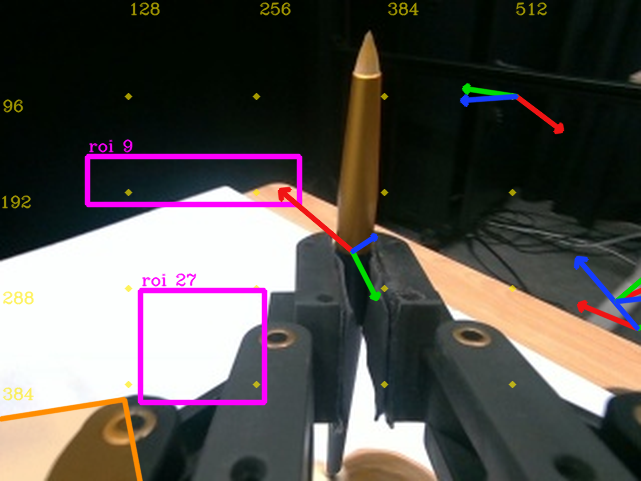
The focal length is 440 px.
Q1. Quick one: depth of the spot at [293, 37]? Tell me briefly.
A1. 130.4 centimetres, roughly.

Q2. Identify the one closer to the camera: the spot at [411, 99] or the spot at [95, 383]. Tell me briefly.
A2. The spot at [95, 383] is closer.

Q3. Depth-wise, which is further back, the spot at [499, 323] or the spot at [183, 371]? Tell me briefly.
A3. the spot at [499, 323]

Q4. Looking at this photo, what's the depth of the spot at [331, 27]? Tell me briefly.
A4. The spot at [331, 27] sits about 134.0 centimetres away.

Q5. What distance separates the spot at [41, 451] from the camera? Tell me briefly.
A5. 29.1 centimetres from the camera.

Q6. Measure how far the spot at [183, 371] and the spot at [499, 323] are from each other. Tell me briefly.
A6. Roughly 29.6 centimetres.

